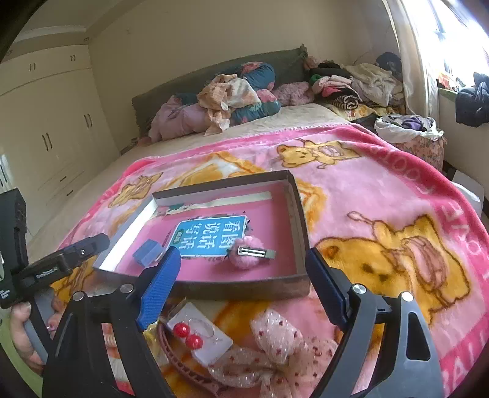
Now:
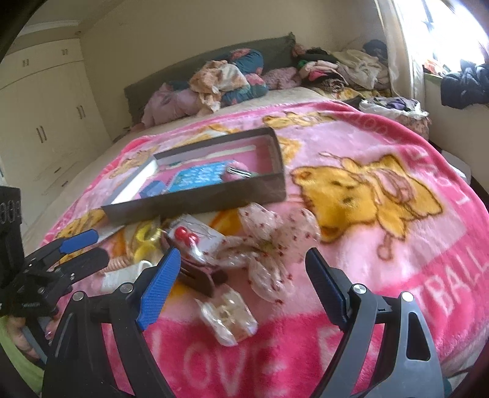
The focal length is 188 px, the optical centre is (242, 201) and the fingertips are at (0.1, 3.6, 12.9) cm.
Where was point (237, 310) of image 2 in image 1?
out of view
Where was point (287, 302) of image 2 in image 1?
out of view
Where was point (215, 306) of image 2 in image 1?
out of view
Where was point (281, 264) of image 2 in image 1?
[296, 392]
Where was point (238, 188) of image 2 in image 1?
[252, 287]
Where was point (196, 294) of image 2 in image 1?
[201, 394]
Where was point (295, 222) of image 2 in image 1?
[319, 353]
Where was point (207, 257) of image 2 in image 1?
[213, 370]
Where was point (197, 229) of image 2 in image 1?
[201, 328]
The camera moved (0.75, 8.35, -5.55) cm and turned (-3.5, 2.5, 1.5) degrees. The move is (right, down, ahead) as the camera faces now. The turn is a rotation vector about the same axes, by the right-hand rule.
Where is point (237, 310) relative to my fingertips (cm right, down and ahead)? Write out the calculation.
In image 1: out of view, so can't triangulate
Estimated depth: about 12.1 cm
Right of the camera: about -0.4 cm
Down from the camera: about 8.0 cm
From the fingertips = (right, down, depth) - fingertips = (-0.4, 8.0, 12.1) - (0.1, 3.6, 12.9) = (-0.5, 4.4, -0.8) cm
Would the fingertips close on that exact spot? no
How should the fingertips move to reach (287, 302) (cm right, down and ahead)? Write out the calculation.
In image 1: out of view, so can't triangulate
Estimated depth: about 13.1 cm
Right of the camera: about 3.5 cm
Down from the camera: about 8.0 cm
From the fingertips = (right, down, depth) - fingertips = (3.5, 8.0, 13.1) - (0.1, 3.6, 12.9) = (3.4, 4.4, 0.2) cm
Would the fingertips close on that exact spot? no
